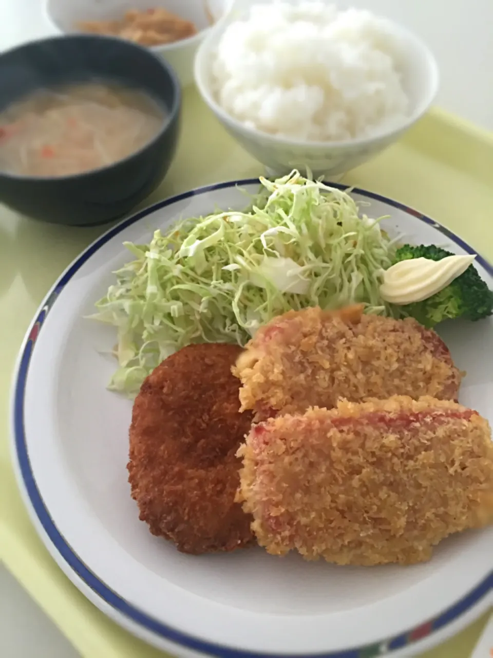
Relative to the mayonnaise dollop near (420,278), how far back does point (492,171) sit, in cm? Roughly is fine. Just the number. 7
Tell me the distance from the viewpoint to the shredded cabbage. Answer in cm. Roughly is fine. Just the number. 39
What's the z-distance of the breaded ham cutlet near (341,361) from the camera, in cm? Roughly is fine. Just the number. 36
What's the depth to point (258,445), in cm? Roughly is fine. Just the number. 33
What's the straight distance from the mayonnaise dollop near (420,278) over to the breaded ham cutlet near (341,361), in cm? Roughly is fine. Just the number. 6
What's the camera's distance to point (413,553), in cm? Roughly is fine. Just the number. 33
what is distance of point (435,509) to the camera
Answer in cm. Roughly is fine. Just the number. 33
